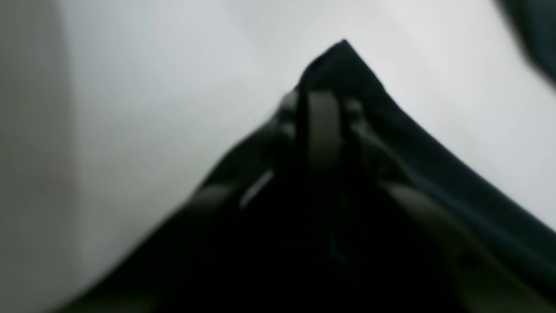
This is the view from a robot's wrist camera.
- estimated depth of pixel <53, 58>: 203 mm
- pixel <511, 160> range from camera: 231 mm
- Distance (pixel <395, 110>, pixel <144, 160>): 143 mm
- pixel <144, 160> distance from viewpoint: 195 mm
